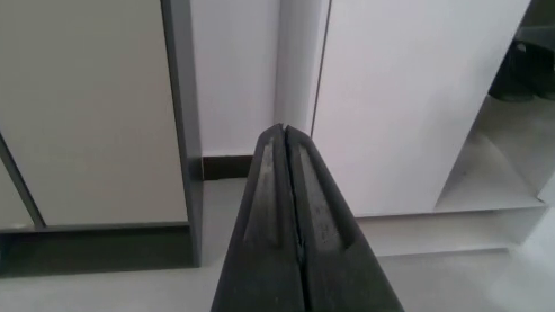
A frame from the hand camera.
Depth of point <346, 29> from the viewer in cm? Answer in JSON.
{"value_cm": 43.6}
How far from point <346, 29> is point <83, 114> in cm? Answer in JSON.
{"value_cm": 34.0}
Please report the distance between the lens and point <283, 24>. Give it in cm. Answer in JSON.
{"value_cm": 62.4}
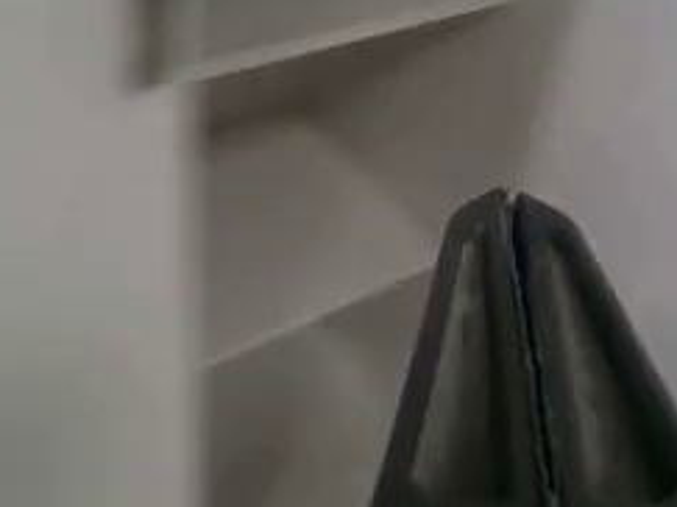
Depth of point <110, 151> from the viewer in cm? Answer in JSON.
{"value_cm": 29.4}
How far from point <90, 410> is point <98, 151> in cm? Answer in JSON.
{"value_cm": 10.5}
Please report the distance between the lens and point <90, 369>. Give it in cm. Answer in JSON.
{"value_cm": 33.3}
